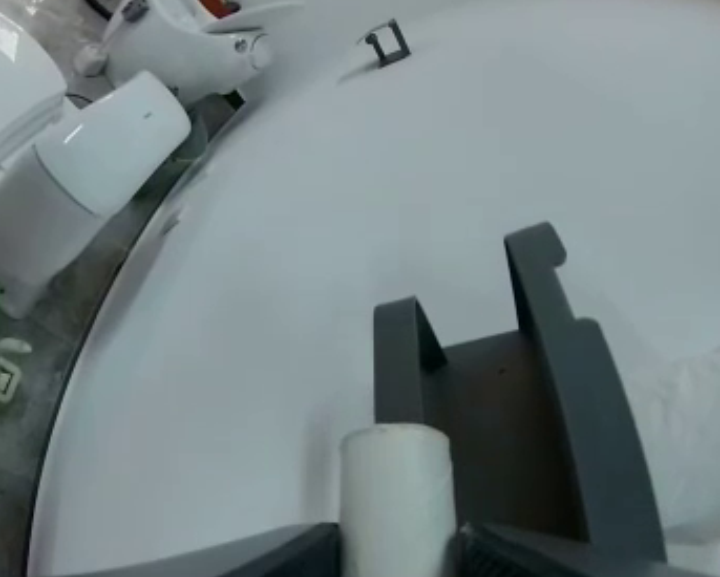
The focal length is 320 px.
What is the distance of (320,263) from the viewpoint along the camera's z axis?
348 mm

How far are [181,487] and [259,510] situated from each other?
0.383 ft

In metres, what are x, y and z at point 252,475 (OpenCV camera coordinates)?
(-0.091, 0.144, 0.221)

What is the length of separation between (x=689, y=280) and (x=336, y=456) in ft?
0.880

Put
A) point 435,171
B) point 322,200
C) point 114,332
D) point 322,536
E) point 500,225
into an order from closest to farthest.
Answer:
point 322,536 → point 500,225 → point 435,171 → point 322,200 → point 114,332

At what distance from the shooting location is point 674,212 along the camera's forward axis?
0.588 feet

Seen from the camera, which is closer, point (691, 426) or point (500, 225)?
point (691, 426)

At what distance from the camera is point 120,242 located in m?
0.970

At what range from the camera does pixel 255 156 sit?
2.633 feet

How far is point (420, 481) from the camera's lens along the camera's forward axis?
0.084m

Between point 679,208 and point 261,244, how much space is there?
0.467m

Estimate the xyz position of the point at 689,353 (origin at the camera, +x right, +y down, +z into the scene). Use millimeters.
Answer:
(185, 25, 121)

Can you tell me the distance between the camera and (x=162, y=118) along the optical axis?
0.537 meters

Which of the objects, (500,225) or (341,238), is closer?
(500,225)

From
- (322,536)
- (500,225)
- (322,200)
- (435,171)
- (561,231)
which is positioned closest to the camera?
(322,536)

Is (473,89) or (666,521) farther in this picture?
(473,89)

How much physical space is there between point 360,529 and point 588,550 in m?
0.067

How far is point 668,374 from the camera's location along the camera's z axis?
0.121m

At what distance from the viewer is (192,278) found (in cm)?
52.3

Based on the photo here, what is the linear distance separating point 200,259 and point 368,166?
32.9 centimetres

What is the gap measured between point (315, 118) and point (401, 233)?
0.592 meters

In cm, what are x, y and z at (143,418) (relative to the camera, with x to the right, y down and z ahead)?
(-29.2, 15.5, 36.0)

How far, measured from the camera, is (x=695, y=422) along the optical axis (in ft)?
0.323
